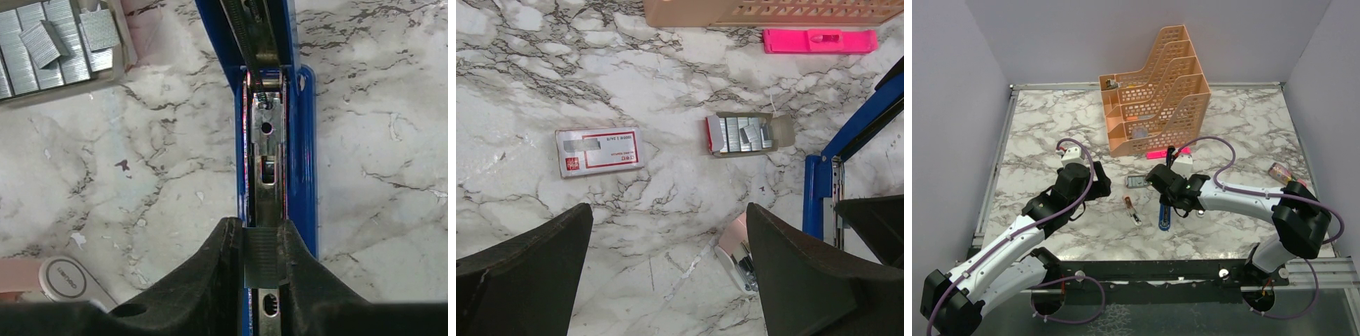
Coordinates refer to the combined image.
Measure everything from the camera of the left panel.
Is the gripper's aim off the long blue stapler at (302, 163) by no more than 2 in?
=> yep
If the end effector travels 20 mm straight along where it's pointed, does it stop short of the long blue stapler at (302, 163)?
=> yep
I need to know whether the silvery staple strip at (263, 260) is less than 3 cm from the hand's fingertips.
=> yep
